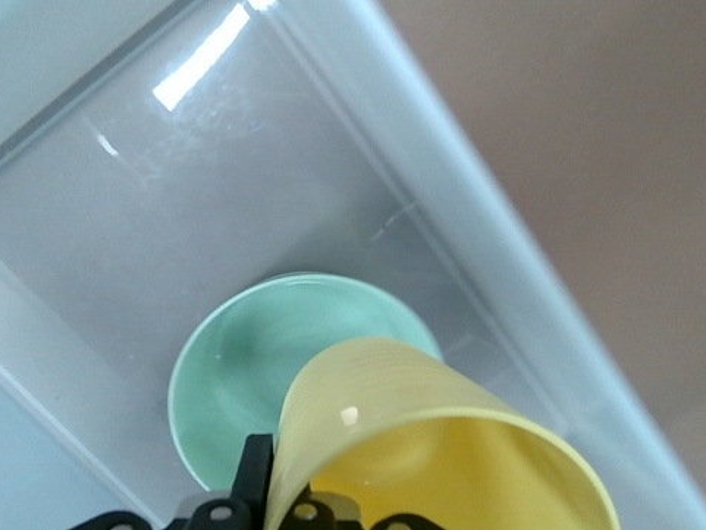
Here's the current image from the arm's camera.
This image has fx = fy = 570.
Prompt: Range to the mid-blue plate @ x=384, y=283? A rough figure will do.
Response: I don't see the mid-blue plate anywhere in the frame.

Prompt: Give the depth of the cup @ x=455, y=482 relative to the camera. A rough figure will do.
Response: 8 inches

